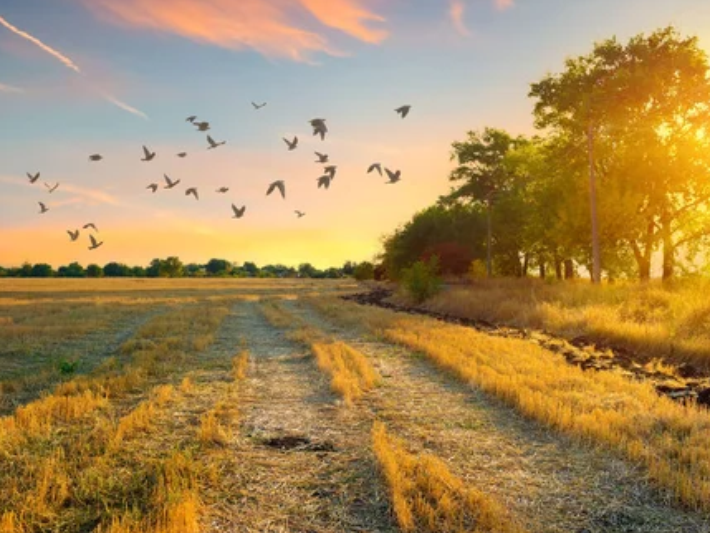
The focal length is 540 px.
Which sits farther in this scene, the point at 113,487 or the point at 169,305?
the point at 169,305

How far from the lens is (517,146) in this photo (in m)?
50.0

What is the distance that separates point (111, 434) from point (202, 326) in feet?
53.0

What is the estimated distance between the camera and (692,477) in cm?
658

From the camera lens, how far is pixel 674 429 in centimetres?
833

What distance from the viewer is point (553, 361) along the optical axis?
14294mm

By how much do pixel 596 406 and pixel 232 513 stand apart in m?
6.93

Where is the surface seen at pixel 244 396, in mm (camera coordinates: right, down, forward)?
(-2312, 2714, 11080)

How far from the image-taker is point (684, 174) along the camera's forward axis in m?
31.9

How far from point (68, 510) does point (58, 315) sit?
2707 centimetres

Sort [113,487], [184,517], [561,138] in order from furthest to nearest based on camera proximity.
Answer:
1. [561,138]
2. [113,487]
3. [184,517]

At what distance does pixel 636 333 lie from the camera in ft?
56.4

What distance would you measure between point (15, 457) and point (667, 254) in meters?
34.9

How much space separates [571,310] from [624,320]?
307cm

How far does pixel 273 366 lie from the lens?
1457 cm

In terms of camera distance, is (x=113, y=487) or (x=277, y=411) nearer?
(x=113, y=487)

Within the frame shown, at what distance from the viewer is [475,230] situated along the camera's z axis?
182ft

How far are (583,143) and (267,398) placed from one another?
101 ft

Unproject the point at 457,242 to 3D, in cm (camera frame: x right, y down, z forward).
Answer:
(1047, -237, 5608)

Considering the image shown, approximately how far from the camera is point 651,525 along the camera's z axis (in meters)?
5.58

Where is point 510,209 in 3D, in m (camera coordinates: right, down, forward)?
(14.11, -5.11, 50.07)

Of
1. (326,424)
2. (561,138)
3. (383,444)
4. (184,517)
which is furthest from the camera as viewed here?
(561,138)

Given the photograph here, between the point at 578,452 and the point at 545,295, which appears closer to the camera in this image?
the point at 578,452
